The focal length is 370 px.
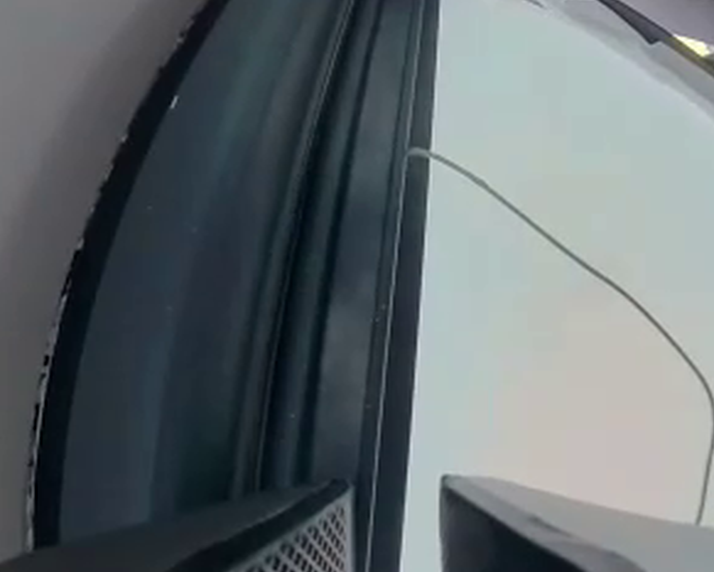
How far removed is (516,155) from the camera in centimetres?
28.7

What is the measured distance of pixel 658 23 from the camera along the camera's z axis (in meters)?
0.36

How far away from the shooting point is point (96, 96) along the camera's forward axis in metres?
0.17

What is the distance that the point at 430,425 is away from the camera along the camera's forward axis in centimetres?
21.6

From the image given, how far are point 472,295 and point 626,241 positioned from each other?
174 millimetres

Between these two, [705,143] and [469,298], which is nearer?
[469,298]

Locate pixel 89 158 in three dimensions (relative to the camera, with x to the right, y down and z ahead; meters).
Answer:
(-0.140, -0.065, 0.170)

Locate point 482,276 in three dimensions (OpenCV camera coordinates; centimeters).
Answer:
(8.8, -0.7, 25.1)

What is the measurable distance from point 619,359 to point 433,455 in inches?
6.79

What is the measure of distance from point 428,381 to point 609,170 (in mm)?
277

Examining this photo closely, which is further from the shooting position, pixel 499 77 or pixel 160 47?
pixel 499 77

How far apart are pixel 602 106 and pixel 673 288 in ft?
0.69

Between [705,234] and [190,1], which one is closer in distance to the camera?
[190,1]

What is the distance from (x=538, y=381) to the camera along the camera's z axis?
23.3 centimetres

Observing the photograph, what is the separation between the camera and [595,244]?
274mm

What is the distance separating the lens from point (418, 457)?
210 millimetres

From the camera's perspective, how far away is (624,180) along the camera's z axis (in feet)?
0.99
